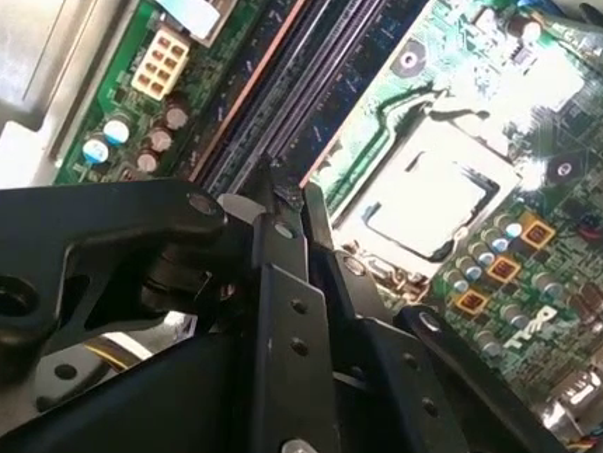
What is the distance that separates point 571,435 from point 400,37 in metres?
0.194

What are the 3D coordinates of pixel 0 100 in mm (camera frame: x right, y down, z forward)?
(-104, -44, 185)

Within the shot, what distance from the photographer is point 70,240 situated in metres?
0.082

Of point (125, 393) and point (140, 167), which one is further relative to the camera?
point (140, 167)

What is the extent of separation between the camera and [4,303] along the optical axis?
0.068 m

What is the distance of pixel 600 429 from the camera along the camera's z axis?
22.7cm

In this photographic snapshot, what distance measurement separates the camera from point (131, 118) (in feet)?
0.575

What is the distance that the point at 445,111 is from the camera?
0.623ft

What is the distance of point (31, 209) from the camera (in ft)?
0.273

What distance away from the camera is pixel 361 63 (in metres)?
0.167

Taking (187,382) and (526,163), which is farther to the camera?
(526,163)

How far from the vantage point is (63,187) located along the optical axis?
0.298ft

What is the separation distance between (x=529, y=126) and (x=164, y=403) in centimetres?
17.1

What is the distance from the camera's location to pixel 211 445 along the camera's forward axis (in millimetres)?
68

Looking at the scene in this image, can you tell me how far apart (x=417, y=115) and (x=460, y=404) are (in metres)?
0.112

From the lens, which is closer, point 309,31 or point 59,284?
point 59,284

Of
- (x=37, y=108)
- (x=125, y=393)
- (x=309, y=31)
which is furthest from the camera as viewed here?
(x=37, y=108)

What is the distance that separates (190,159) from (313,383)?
109 millimetres

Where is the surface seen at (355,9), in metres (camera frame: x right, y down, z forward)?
(0.016, -0.064, 0.164)

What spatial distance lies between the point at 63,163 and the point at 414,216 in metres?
0.125

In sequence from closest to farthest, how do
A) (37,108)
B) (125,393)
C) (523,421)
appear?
(125,393) → (523,421) → (37,108)

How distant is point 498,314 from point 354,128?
0.110 m

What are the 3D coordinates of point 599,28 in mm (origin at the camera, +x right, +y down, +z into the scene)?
(74, -49, 142)
